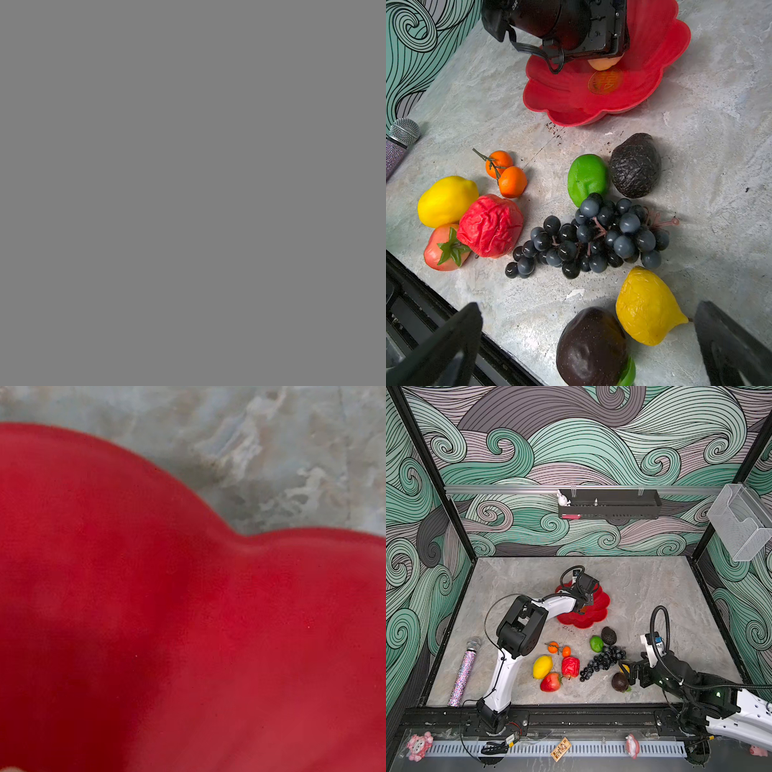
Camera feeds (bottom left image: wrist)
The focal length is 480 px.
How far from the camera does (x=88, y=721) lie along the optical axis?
11.3 cm

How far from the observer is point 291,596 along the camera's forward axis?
108 mm

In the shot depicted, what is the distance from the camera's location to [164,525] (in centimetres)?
9.9

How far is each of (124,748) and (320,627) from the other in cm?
4.9

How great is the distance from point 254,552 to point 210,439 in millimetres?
79

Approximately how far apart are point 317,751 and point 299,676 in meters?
0.017

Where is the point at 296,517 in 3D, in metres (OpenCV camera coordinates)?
(0.028, -0.017, 0.173)

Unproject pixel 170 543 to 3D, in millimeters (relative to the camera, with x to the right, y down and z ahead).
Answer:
(-5, -6, 100)

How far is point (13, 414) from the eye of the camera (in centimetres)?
14.9

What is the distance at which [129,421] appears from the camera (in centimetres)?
16.4

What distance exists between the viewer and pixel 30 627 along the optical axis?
101 millimetres

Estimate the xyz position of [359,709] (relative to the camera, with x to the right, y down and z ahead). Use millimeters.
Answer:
(32, 26, 116)

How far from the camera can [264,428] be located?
0.181 m

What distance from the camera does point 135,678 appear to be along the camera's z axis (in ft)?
0.365

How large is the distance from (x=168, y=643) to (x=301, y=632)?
1.01 inches

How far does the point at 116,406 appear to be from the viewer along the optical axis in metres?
0.164

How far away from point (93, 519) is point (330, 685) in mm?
59
